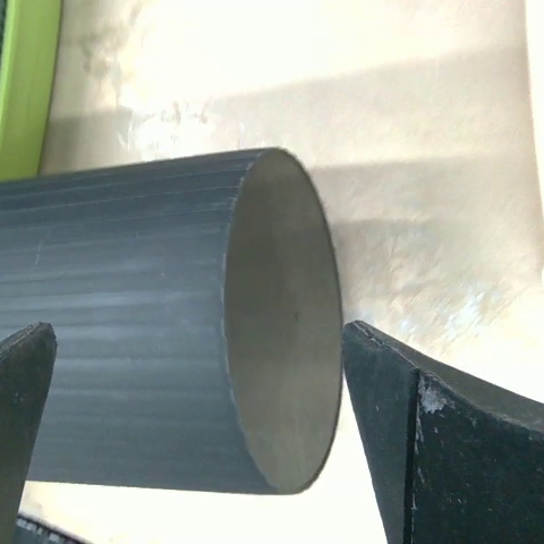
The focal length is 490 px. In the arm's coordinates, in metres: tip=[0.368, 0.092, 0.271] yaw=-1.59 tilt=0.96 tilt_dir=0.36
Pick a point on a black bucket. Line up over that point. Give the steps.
Black bucket: pixel (163, 255)
Going straight down, the gripper lands at: (323, 299)
Offset right in the picture ≈ -0.044 m
Offset up in the picture ≈ 0.025 m
Picture right, in the arm's axes = (cos(yaw), sin(yaw)) = (cos(-1.59), sin(-1.59)) = (-0.019, -1.000)
Picture up, in the arm's axes = (-sin(yaw), cos(yaw)) = (1.000, -0.019)
Move = offset right * picture right + offset up * picture up = -0.044 * (-0.019, -1.000) + 0.025 * (1.000, -0.019) = (0.026, 0.044) m
Target = tip + move = (0.368, 0.092) + (0.026, 0.044) = (0.394, 0.136) m
Length of the move = sqrt(0.026^2 + 0.044^2) = 0.051 m
Lined up to begin with (within 0.02 m)? 0.051 >= 0.02, so no
